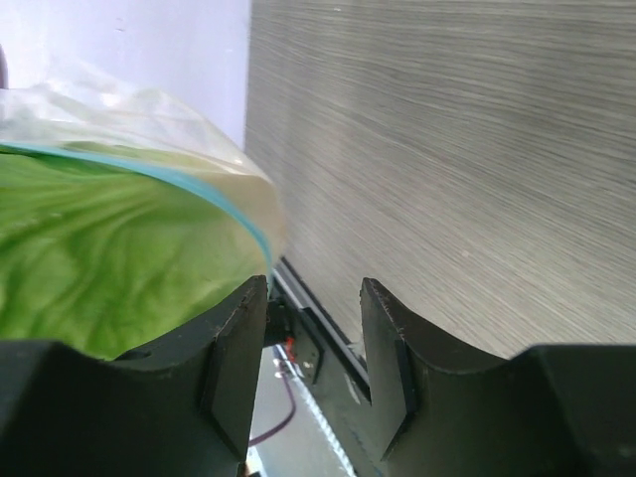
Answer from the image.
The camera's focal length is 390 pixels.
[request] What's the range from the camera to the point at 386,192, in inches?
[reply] 13.5
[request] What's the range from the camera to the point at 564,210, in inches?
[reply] 8.3
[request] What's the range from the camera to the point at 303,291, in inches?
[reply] 20.5
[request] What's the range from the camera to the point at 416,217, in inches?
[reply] 12.3
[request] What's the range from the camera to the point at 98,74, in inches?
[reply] 22.3
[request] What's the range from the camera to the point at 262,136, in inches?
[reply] 22.6
